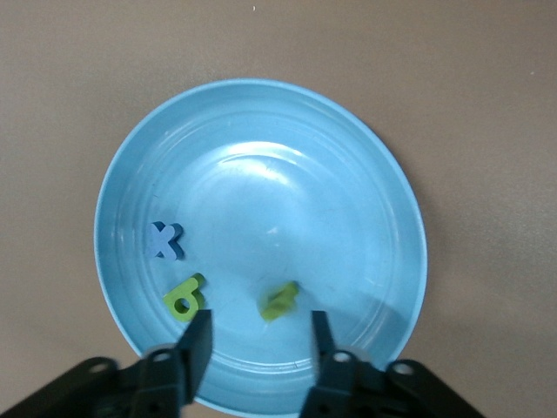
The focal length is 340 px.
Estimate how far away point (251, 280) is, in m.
0.216
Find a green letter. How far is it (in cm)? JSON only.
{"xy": [184, 299], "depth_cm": 22.7}
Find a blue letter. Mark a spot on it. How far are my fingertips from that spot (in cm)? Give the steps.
Where the fingertips would meet: pixel (260, 340), depth ≈ 16.4 cm
Blue letter: pixel (163, 239), depth ≈ 22.2 cm
Ahead = object depth - fingertip depth = 22.2 - 16.4 = 5.8 cm
Right of the fingertips ≈ -6.7 cm
Down from the fingertips ≈ -4.4 cm
Total distance = √(ahead² + right² + down²) = √(5.8² + (-6.7)² + (-4.4)²) = 9.9 cm
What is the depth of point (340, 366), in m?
0.111
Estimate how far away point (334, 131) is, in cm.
18.1
